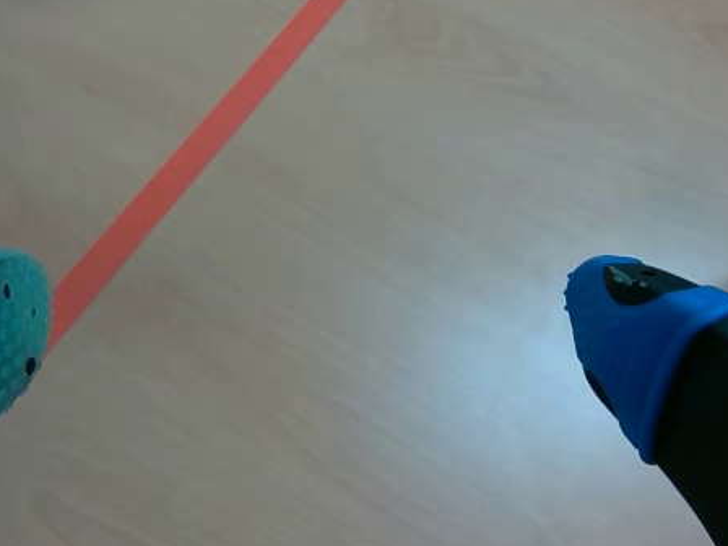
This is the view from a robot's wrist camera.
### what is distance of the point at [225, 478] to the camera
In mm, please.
287

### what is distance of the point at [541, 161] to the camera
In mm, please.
362

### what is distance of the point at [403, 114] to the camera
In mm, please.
373

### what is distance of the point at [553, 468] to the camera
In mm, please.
293

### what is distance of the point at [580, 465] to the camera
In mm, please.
294

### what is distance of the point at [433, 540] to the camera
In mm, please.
279

